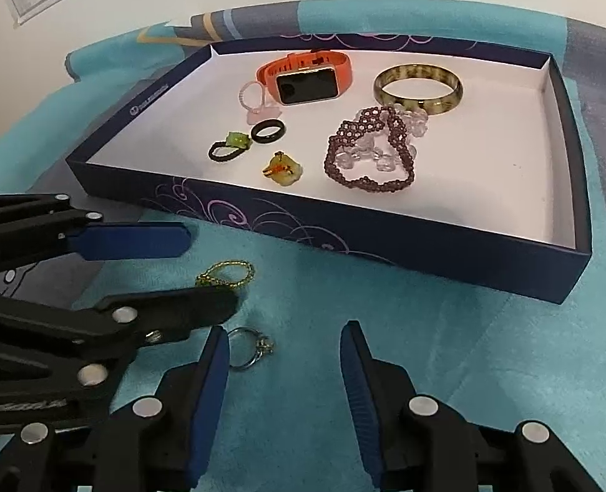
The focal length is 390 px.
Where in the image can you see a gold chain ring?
(225, 276)

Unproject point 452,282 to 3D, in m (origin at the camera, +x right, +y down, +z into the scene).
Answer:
(0.060, 0.015, 0.146)

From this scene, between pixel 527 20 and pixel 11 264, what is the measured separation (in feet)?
1.280

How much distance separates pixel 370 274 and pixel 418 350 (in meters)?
0.039

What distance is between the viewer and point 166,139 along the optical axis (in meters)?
0.265

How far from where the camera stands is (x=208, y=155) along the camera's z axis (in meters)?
0.238

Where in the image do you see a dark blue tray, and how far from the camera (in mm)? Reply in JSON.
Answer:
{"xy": [360, 241], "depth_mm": 152}

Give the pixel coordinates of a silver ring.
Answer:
(252, 347)

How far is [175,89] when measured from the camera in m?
0.298

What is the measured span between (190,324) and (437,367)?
8.8cm

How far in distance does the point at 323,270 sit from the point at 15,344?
0.122 meters

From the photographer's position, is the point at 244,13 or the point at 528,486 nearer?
the point at 528,486

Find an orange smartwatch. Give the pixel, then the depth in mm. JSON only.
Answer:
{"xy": [304, 77], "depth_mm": 242}

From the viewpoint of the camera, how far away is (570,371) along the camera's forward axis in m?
0.109

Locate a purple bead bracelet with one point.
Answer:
(371, 154)

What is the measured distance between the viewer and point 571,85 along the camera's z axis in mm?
218

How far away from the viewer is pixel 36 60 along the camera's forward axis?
1.907ft

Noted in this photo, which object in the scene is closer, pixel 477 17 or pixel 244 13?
pixel 477 17

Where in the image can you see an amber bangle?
[416,88]

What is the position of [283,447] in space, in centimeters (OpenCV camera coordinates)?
(-0.6, 6.8, 11.6)

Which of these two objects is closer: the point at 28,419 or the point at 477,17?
the point at 28,419

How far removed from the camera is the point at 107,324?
0.102 metres

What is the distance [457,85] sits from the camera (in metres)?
0.222
